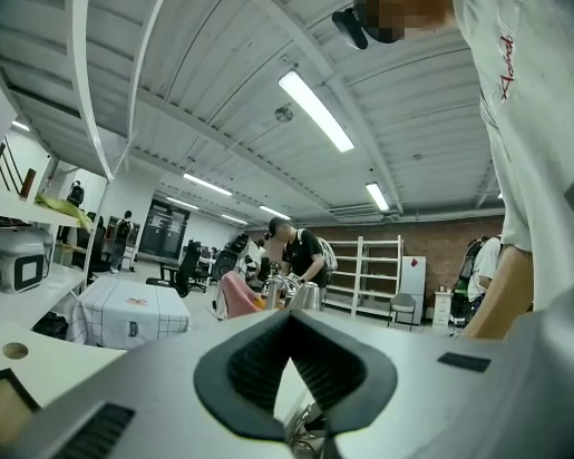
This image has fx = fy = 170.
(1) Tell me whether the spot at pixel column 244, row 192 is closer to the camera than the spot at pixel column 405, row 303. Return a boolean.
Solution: False
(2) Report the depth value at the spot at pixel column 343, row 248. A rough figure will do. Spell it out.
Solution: Sixteen feet
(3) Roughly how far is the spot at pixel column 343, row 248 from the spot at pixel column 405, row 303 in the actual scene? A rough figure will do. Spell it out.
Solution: Eight feet
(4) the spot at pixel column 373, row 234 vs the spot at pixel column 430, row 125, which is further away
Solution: The spot at pixel column 373, row 234
